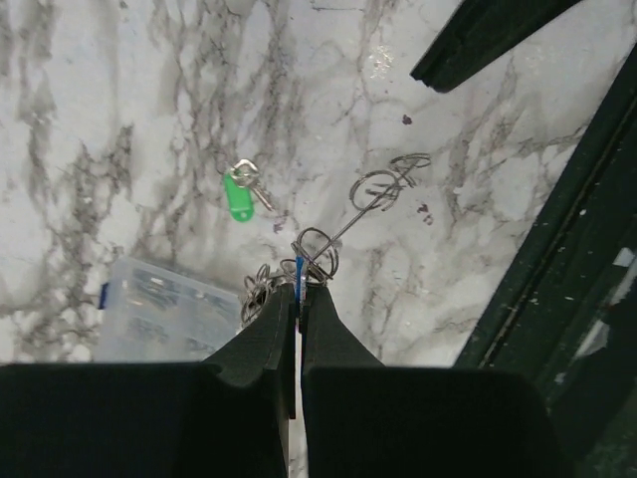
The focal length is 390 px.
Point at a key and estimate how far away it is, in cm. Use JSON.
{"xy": [244, 173], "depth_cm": 36.6}
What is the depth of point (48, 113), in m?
0.378
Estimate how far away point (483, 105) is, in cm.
33.0
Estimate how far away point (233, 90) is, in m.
0.353
